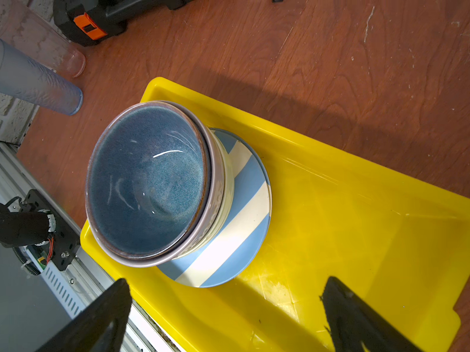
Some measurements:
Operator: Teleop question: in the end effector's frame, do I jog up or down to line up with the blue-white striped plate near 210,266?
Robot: down
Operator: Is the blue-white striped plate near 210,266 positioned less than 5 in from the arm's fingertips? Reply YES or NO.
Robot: NO
